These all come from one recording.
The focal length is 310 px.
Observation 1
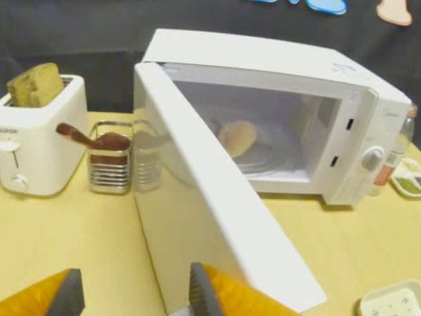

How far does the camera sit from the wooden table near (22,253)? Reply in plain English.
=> Roughly 0.352 m from the viewpoint.
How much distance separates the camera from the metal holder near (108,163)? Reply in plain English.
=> About 0.473 m from the camera.
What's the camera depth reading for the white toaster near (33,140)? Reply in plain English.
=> Estimated at 0.385 m.
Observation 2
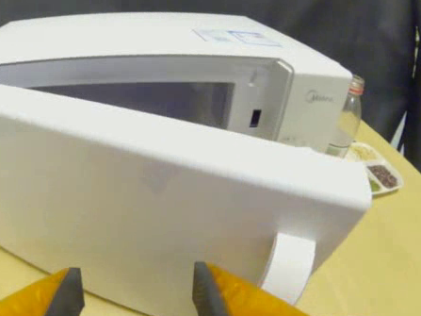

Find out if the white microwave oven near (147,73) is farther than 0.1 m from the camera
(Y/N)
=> Y
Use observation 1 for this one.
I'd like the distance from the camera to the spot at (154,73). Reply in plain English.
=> Close to 0.344 m.
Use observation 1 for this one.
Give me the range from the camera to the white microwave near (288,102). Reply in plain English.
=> 0.608 m, roughly.
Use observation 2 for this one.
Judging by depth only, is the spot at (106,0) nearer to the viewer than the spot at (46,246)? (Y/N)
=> N
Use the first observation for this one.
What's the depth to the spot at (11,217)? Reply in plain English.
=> I'd say 0.401 m.
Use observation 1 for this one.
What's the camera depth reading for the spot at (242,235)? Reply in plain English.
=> It's about 0.154 m away.
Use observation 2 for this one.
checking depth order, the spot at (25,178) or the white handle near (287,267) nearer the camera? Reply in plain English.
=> Looks like the white handle near (287,267).
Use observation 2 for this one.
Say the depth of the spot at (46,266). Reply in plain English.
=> About 0.277 m.
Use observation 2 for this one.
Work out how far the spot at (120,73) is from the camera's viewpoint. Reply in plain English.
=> 0.235 m.
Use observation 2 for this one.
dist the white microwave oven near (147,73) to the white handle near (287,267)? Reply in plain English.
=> It's about 0.199 m.
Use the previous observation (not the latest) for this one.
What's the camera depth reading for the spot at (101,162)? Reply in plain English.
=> About 0.472 m from the camera.
